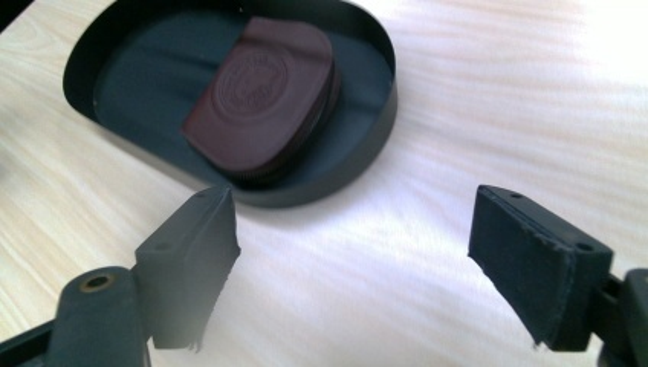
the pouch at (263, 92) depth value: 20.8 cm
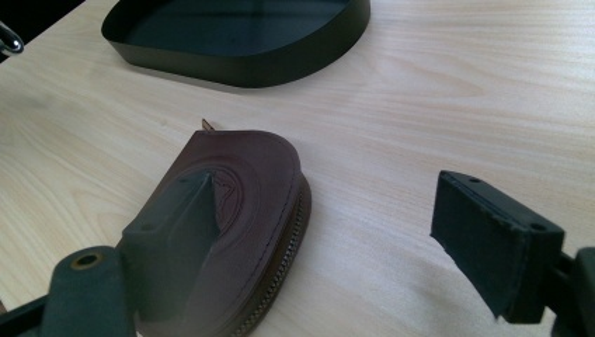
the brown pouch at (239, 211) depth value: 14.2 cm
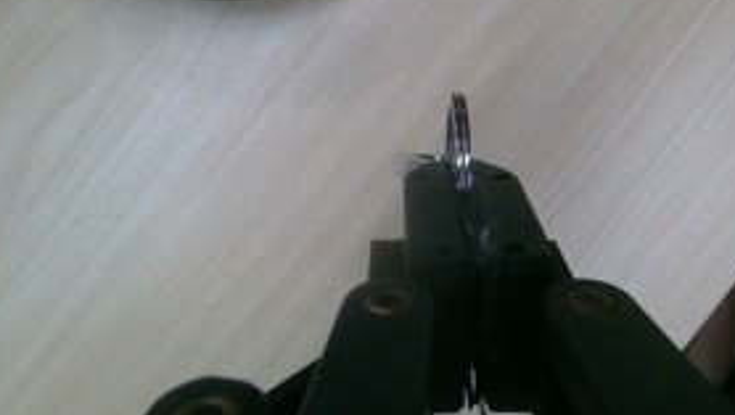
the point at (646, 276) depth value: 22.4 cm
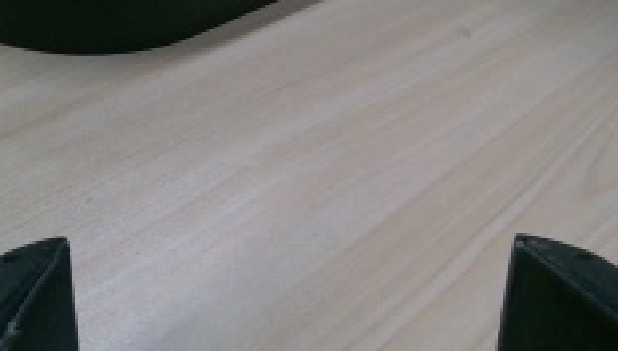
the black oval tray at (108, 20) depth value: 17.4 cm
